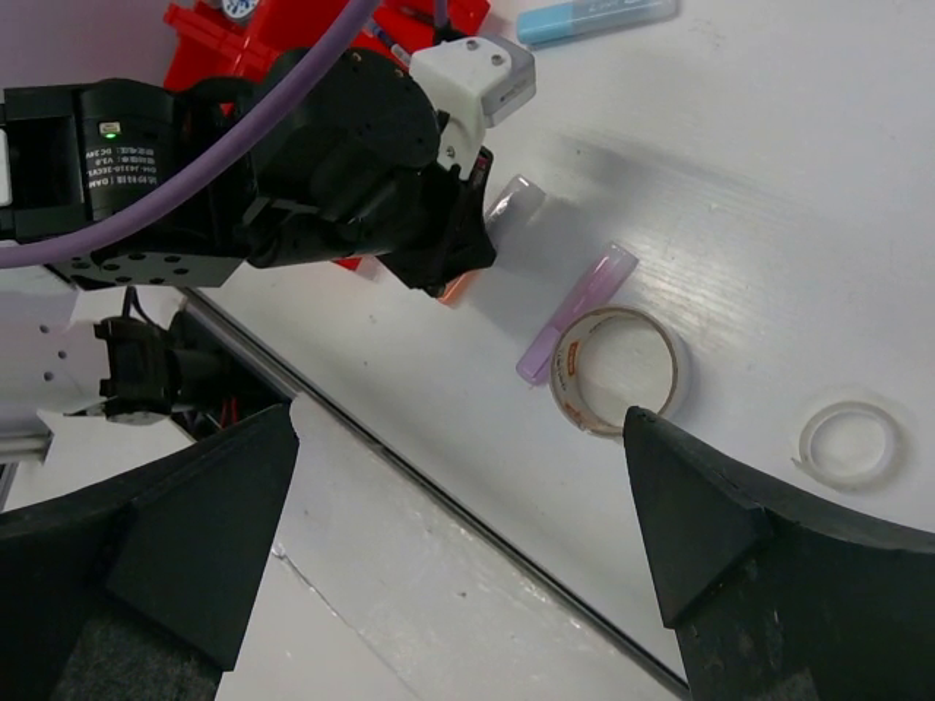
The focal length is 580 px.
Is the robot's tool lined up with the teal pen seen at (536, 28), allowing 29 mm of error?
Answer:
Nope.
how far in front of the tool tip is the teal pen seen at (536, 28), along the approach
[millimetres]
Answer:
382
